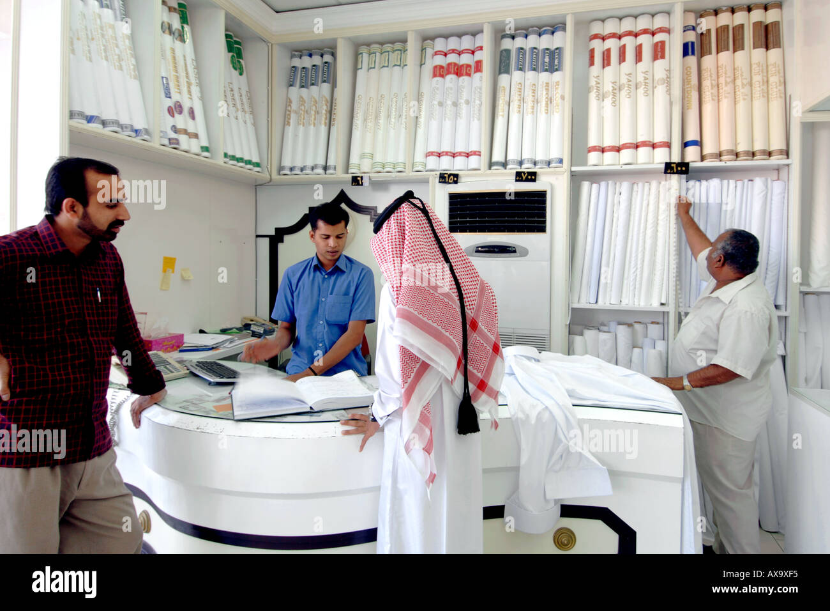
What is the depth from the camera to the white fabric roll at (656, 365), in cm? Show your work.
Edges: (653, 348), (653, 378)
Actual span parallel to the image plane ≈ 16.7 cm
Span in pixels = 378 − 348 = 30 px
Focal length ≈ 540 px
Depth = focal length × actual span ÷ span in pixels = 540 × 16.7 ÷ 30 = 300.6 cm
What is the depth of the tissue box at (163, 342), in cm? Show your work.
Edges: (145, 347), (183, 338)
Actual span parallel to the image plane ≈ 20.8 cm
Span in pixels = √((183 − 145)² + (347 − 338)²) = 39 px
Depth = focal length × actual span ÷ span in pixels = 540 × 20.8 ÷ 39 = 288.0 cm
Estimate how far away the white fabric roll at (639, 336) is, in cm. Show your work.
Edges: (639, 321), (639, 347)
Actual span parallel to the image plane ≈ 15.5 cm
Span in pixels = 347 − 321 = 26 px
Depth = focal length × actual span ÷ span in pixels = 540 × 15.5 ÷ 26 = 321.9 cm
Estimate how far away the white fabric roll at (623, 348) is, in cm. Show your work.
Edges: (624, 323), (624, 367)
Actual span parallel to the image plane ≈ 25.7 cm
Span in pixels = 367 − 323 = 44 px
Depth = focal length × actual span ÷ span in pixels = 540 × 25.7 ÷ 44 = 315.4 cm
